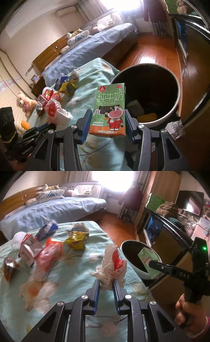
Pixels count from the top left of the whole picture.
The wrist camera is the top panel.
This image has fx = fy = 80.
Question: Ignore everything else; how wide is the green milk carton near <109, 110>?
Answer: Looks like 4.5 cm.

Question: How far does the green milk carton near <109, 110> lie from the point of view of this shot?
Answer: Roughly 10.7 cm.

